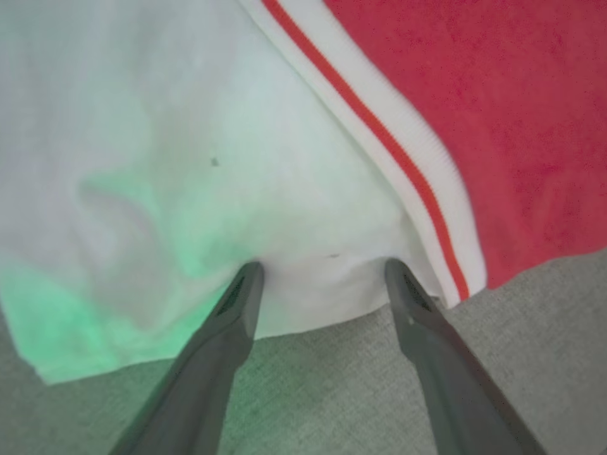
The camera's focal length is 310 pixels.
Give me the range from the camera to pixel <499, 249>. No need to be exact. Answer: It's roughly 11 cm from the lens.
